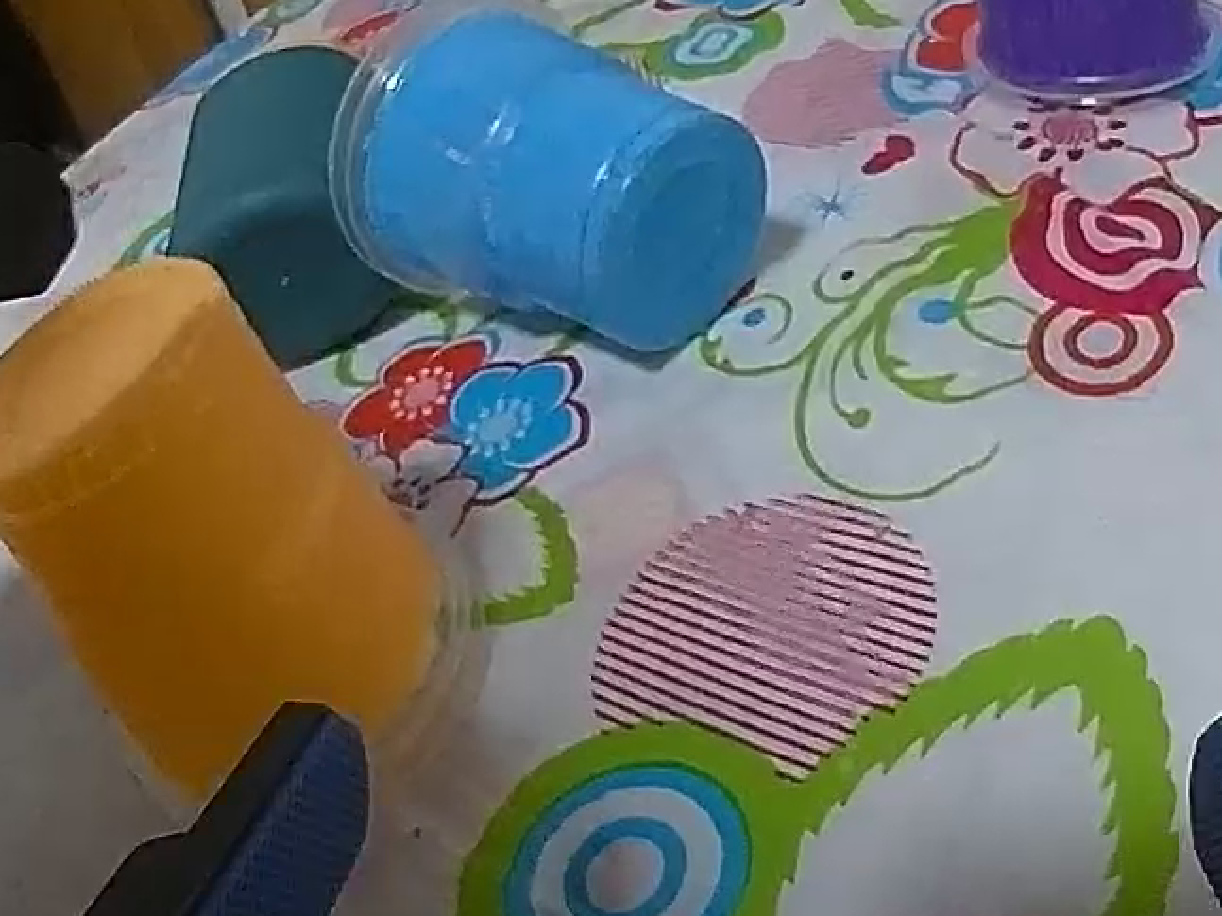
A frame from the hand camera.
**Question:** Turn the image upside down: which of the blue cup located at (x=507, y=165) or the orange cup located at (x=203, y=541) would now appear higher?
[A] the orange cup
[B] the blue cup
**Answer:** [A]

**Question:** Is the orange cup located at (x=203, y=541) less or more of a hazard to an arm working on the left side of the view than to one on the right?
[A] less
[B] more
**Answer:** [B]

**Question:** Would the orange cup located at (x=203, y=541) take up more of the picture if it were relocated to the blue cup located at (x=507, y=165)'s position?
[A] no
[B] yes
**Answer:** [A]

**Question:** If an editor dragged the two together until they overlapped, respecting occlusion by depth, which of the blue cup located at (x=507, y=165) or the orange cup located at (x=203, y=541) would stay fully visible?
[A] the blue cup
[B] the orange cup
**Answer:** [B]

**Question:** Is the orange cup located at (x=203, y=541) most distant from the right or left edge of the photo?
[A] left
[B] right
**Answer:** [B]

